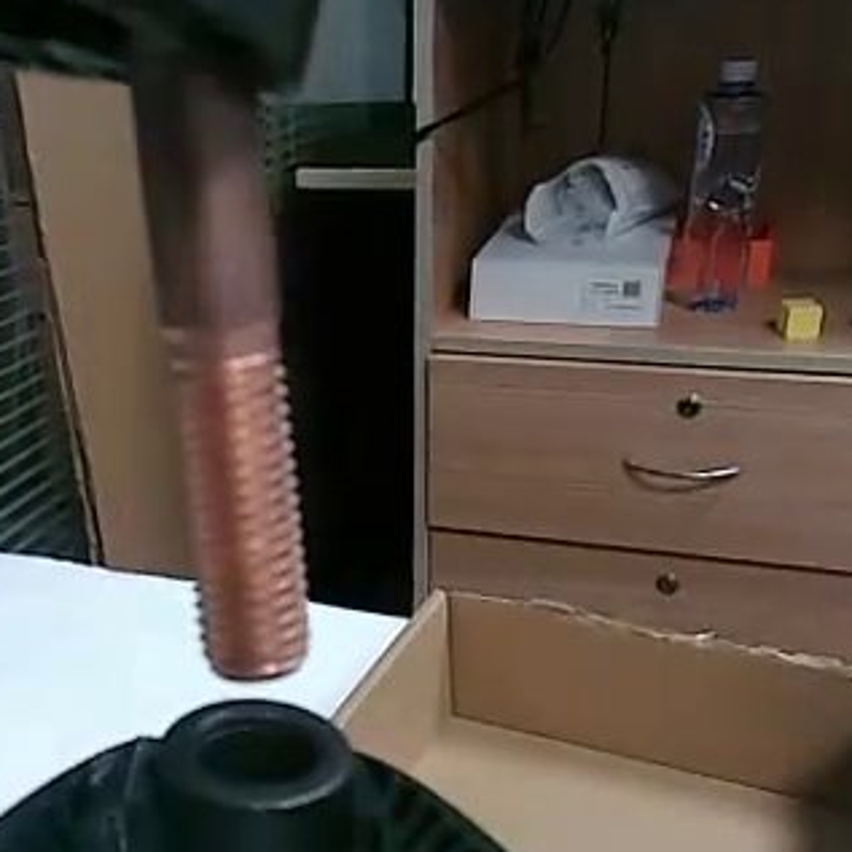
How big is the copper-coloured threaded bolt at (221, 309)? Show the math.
True span: about 5.8 cm
Edges: (191, 69), (267, 677)
Span in the image = sqrt((267 - 191)^2 + (677 - 69)^2) = 613 px
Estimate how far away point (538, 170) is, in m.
1.309
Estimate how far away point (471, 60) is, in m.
1.175
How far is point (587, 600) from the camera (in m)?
1.273
